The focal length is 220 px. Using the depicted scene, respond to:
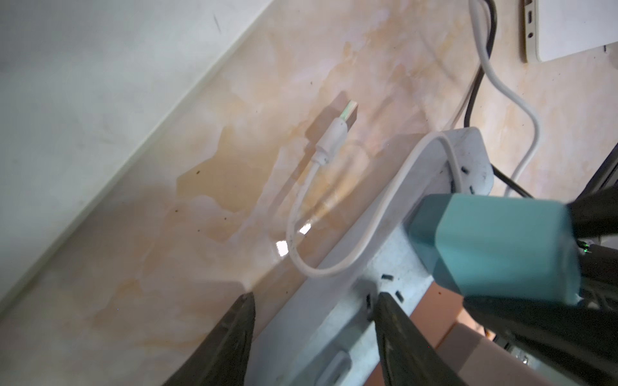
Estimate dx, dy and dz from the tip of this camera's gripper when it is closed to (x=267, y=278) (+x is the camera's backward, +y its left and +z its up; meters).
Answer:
(-0.002, 0.019, 0.012)

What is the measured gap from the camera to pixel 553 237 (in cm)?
6.6

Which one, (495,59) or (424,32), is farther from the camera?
(495,59)

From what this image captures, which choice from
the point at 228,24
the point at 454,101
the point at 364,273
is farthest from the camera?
the point at 454,101

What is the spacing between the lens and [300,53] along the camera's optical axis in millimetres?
93

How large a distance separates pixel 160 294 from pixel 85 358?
27 mm

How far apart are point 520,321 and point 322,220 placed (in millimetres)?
78

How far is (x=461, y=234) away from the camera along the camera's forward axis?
8.2 cm

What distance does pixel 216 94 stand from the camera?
8.0cm

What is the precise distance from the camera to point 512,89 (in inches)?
6.86

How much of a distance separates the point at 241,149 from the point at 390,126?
0.267ft

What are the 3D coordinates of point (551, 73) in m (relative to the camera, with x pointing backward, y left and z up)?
(-0.203, -0.228, 0.100)

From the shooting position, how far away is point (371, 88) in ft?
0.37

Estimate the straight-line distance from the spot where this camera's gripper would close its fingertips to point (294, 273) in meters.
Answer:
0.02

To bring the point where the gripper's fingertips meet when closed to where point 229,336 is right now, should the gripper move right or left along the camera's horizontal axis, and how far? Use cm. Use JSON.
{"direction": "left", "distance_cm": 2.7}

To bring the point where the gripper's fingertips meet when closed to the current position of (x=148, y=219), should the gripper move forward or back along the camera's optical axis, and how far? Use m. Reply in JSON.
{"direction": "back", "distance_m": 0.020}

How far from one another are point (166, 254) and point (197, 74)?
59mm

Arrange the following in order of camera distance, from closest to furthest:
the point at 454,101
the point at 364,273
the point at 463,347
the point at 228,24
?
the point at 228,24, the point at 364,273, the point at 463,347, the point at 454,101

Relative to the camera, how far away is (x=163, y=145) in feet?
0.24

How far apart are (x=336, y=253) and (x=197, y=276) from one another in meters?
0.06

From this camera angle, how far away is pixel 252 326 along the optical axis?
0.10 m

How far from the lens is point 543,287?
6.7 centimetres

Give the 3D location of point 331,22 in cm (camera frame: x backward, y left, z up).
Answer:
(-9.7, -0.9, 7.0)

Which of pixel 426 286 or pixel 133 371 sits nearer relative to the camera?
pixel 133 371

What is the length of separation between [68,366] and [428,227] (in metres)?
0.14

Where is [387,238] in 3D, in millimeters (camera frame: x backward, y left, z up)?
(-93, -33, -21)

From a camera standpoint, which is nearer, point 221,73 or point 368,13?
point 221,73
